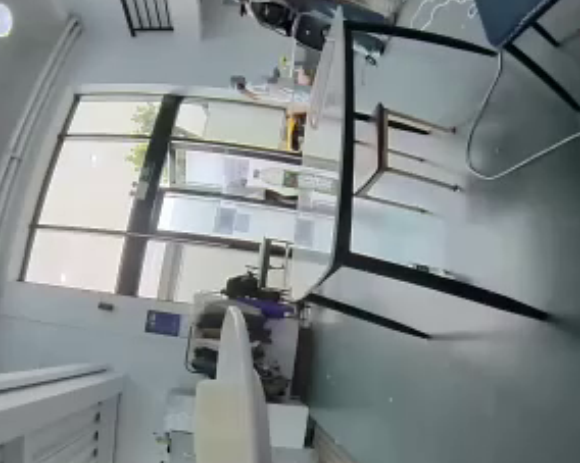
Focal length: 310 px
the surface at <97, 304> → the surface at <111, 237> length: 1.18 m
the surface at <299, 262> → the surface at <303, 270> length: 0.12 m
the surface at <15, 121> → the surface at <242, 188> length: 4.09 m
distance from camera to the surface at <299, 262>: 1.35 m
